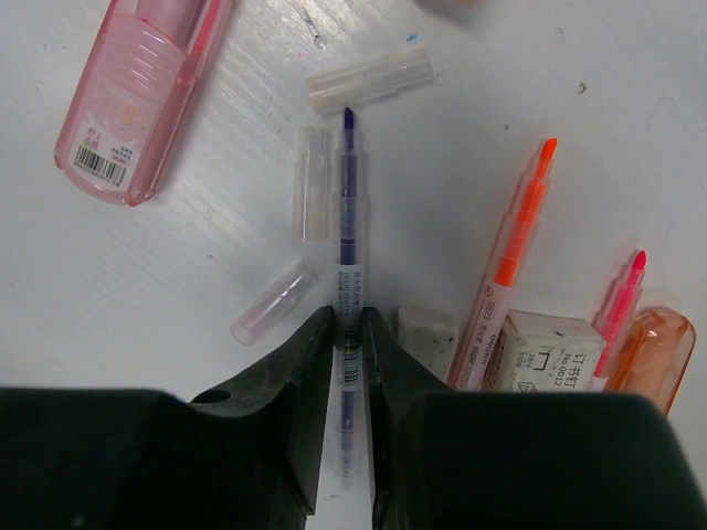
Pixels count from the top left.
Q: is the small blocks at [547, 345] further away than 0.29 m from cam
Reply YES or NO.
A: NO
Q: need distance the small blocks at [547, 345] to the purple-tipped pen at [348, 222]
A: Approx. 0.074 m
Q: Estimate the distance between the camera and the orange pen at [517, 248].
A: Approx. 0.137 m
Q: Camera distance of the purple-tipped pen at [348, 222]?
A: Approx. 0.136 m
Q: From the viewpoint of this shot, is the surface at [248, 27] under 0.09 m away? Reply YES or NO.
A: NO
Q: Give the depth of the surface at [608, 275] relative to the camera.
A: Approx. 0.143 m
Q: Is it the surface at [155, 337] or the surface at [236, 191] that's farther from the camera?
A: The surface at [155, 337]
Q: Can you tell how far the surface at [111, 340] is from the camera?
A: Approx. 0.153 m
